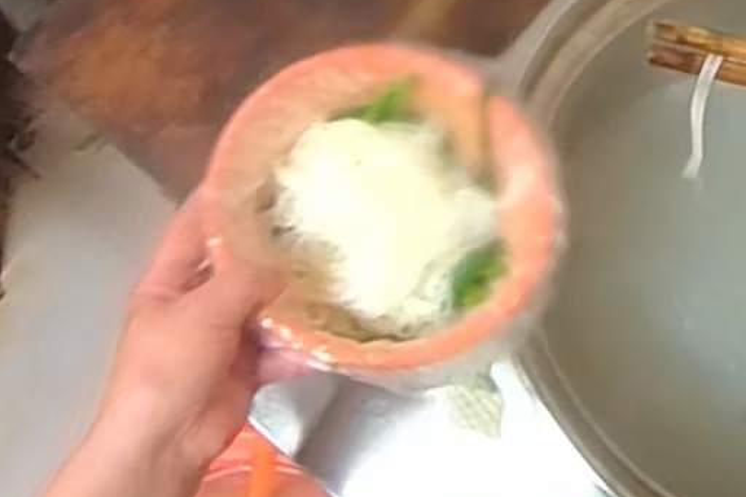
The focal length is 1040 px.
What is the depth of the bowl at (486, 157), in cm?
57.8
